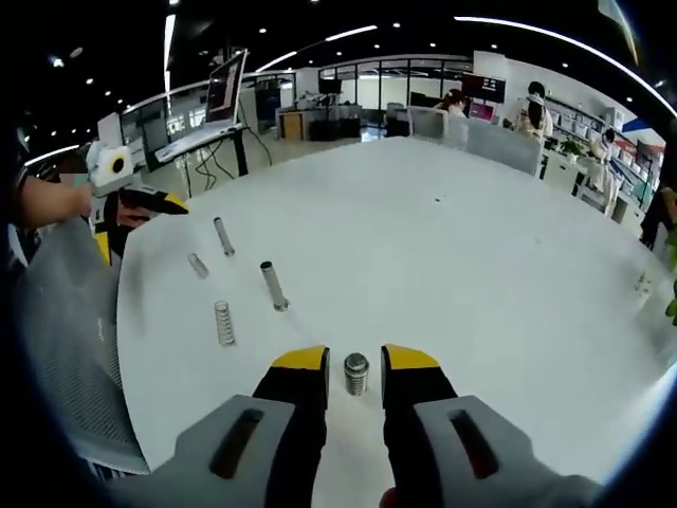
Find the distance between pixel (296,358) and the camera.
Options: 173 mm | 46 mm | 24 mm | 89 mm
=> 89 mm
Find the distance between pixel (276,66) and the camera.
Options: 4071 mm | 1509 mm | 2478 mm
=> 4071 mm
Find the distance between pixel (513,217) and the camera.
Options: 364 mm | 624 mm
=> 364 mm
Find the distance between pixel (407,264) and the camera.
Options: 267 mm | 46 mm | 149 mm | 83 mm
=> 267 mm
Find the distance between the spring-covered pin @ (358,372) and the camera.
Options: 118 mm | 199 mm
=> 118 mm
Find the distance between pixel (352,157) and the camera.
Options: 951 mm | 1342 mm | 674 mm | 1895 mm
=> 674 mm
